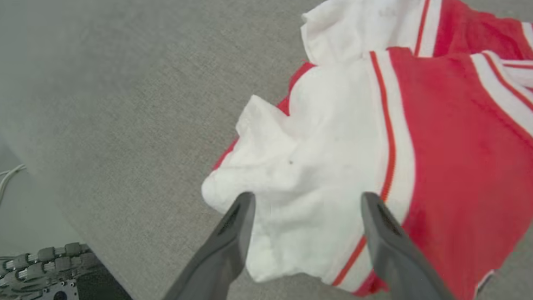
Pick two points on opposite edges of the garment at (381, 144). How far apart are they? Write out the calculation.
Real span: about 15.8 cm
Opposite edges: (288, 92), (529, 226)
Span in the image = sqrt((529 - 288)^2 + (226 - 92)^2) = 276 px
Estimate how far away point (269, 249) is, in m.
0.14
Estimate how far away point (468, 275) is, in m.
0.14
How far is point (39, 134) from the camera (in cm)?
24.4
